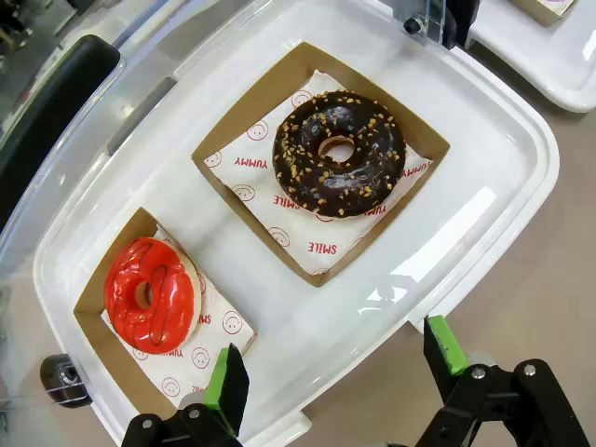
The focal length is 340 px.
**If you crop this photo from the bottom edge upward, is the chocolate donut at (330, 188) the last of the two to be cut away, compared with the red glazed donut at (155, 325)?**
yes

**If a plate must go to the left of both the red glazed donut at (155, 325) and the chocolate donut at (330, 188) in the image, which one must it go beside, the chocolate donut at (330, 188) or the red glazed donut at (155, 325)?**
the red glazed donut

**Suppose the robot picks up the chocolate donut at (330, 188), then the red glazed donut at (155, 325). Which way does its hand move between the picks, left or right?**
left

